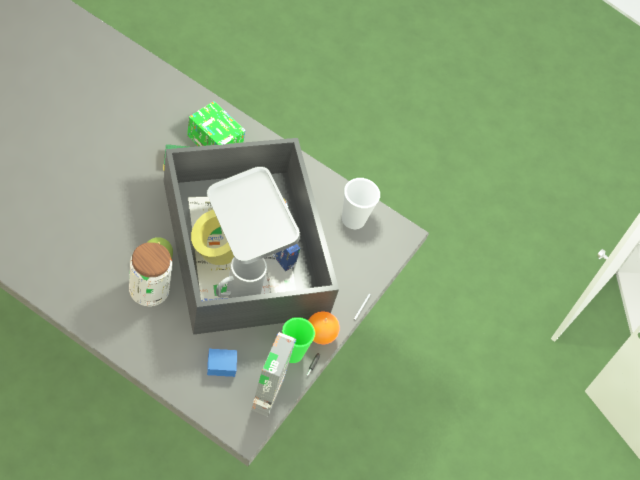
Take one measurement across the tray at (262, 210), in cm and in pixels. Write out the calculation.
True size ≈ 14.7 cm
Edge pixels: (222, 228), (284, 201)
Size in pixels = sqrt((284 - 222)^2 + (228 - 201)^2) = 68 px
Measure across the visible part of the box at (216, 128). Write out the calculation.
True size ≈ 9.5 cm
Edge pixels: (200, 145), (229, 116)
Size in pixels = sqrt((229 - 200)^2 + (145 - 116)^2) = 41 px
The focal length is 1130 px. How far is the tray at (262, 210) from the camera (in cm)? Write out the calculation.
Distance from the camera = focal length * true size / size in pixels = 1130 * 14.7 / 68 = 244.3 cm
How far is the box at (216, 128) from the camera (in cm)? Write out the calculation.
Distance from the camera = focal length * true size / size in pixels = 1130 * 9.5 / 41 = 261.8 cm
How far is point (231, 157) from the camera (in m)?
2.542
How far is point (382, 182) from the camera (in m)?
3.436
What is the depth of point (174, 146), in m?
2.601
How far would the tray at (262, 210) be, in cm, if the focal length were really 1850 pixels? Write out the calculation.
Distance from the camera = focal length * true size / size in pixels = 1850 * 14.7 / 68 = 399.9 cm
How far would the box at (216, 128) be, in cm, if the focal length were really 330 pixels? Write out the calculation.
Distance from the camera = focal length * true size / size in pixels = 330 * 9.5 / 41 = 76.5 cm
